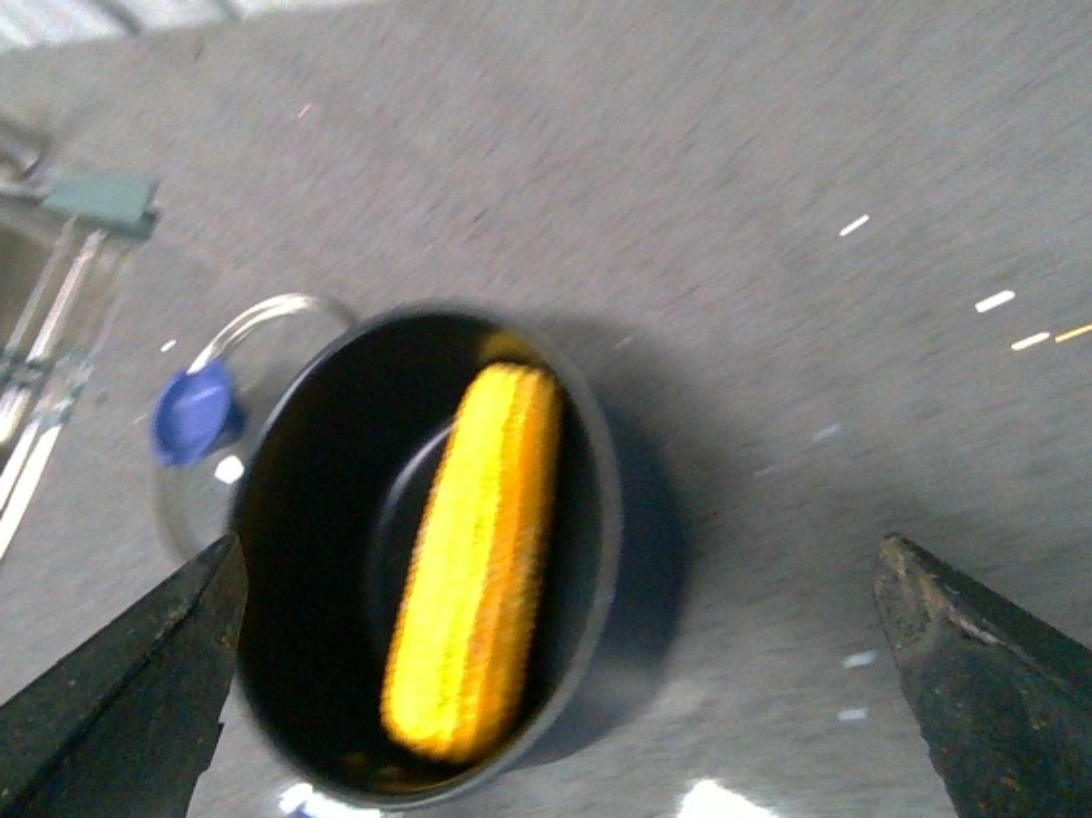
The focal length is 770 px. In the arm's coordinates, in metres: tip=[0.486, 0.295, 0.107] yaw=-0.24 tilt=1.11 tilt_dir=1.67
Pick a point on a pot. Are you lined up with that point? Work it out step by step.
Pot: pixel (602, 470)
Spot straight below the gripper: (834, 695)
Gap right in the picture: about -0.039 m
Gap up in the picture: about 0.056 m
Picture right, in the arm's axes = (cos(yaw), sin(yaw)) = (cos(-0.24), sin(-0.24)) = (0.971, -0.238)
Picture up, in the arm's axes = (-sin(yaw), cos(yaw)) = (0.238, 0.971)
Move = gap right * picture right + gap up * picture up = -0.039 * (0.971, -0.238) + 0.056 * (0.238, 0.971) = (-0.025, 0.064) m
New position = tip + move = (0.486, 0.295) + (-0.025, 0.064) = (0.461, 0.359) m
Distance to move = sqrt((-0.025)^2 + 0.064^2) = 0.069 m
Lined up (within 0.02 m)? 0.069 >= 0.02, so no
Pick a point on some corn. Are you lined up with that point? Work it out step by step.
Corn: pixel (470, 566)
Spot straight below the gripper: (834, 695)
Gap right in the picture: about -0.109 m
Gap up in the picture: about 0.044 m
Picture right, in the arm's axes = (cos(yaw), sin(yaw)) = (cos(-0.24), sin(-0.24)) = (0.971, -0.238)
Picture up, in the arm's axes = (-sin(yaw), cos(yaw)) = (0.238, 0.971)
Move = gap right * picture right + gap up * picture up = -0.109 * (0.971, -0.238) + 0.044 * (0.238, 0.971) = (-0.095, 0.069) m
New position = tip + move = (0.486, 0.295) + (-0.095, 0.069) = (0.391, 0.364) m
Distance to move = sqrt((-0.095)^2 + 0.069^2) = 0.117 m
Lined up (within 0.02 m)? 0.117 >= 0.02, so no
